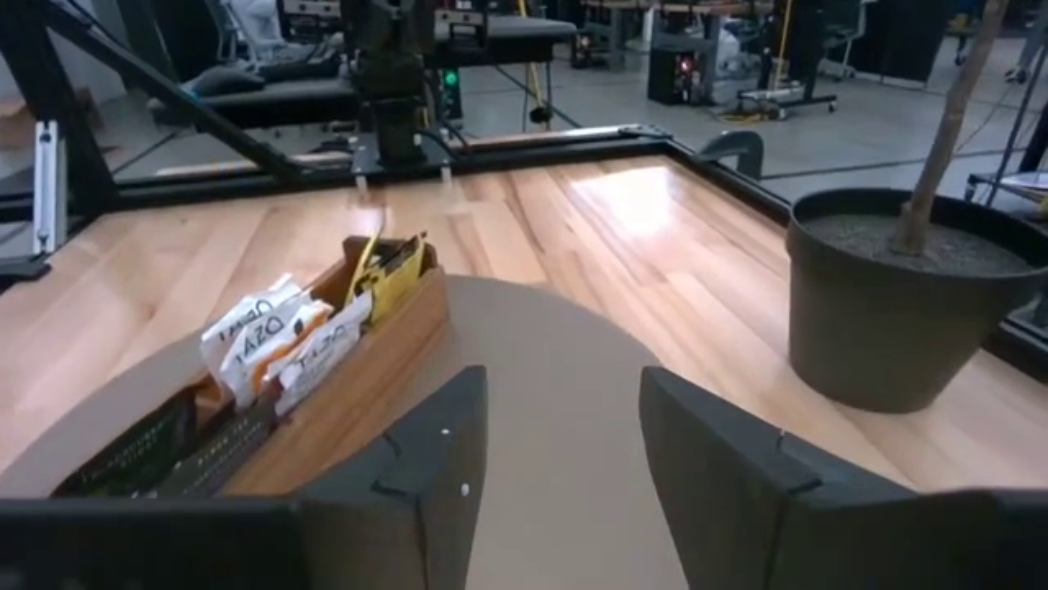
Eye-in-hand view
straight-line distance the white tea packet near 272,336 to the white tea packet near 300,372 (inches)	1.1
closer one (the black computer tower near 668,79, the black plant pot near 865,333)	black plant pot
